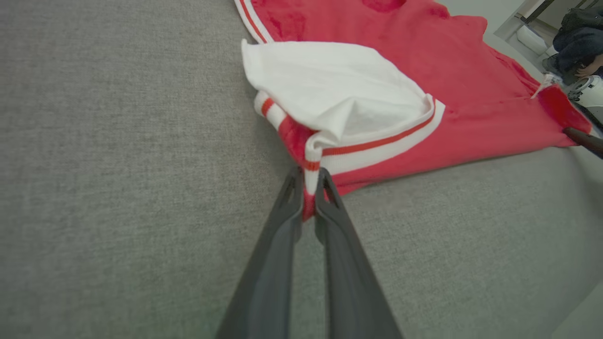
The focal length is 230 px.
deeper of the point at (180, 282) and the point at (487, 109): The point at (487, 109).
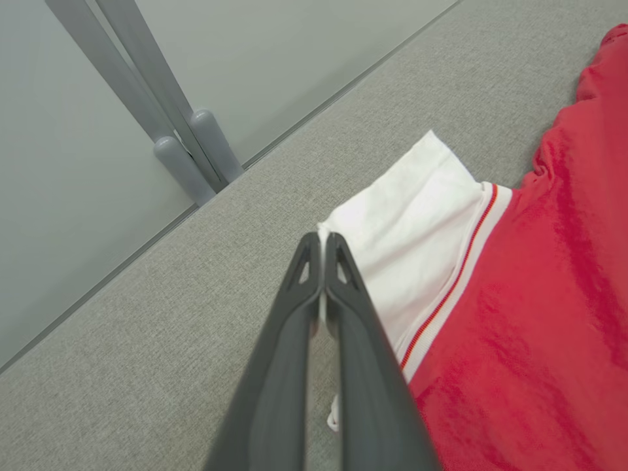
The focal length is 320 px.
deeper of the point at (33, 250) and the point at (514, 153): The point at (33, 250).
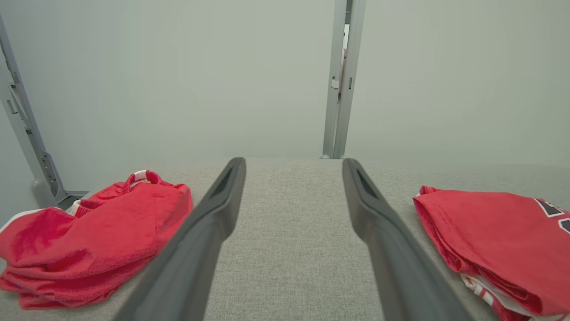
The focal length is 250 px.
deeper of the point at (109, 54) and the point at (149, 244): The point at (109, 54).
